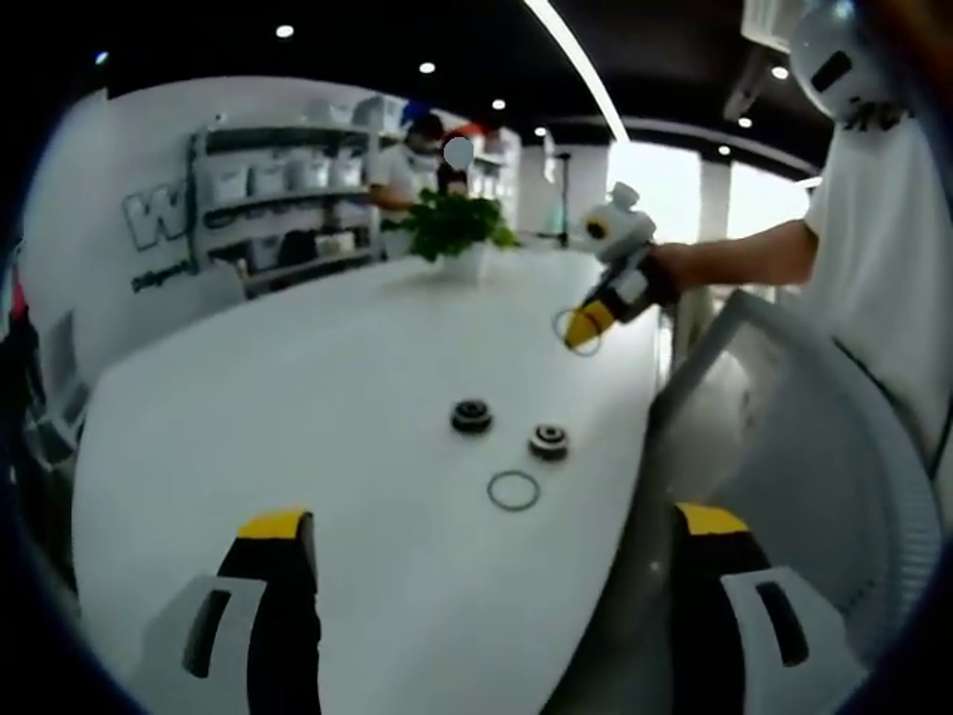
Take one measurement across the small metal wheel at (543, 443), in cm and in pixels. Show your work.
Real size ≈ 3.7 cm
Edges: (529, 443), (568, 443)
Size in pixels = 568 − 529 = 39 px
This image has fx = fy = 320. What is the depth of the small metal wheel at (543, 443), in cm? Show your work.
Depth = focal length × real size / size in pixels = 320 × 3.7 / 39 = 30.4 cm
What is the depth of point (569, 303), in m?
0.789
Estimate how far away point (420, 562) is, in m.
0.192
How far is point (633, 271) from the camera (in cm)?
26.8
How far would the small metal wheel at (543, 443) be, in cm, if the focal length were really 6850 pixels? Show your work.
Depth = focal length × real size / size in pixels = 6850 × 3.7 / 39 = 649.9 cm
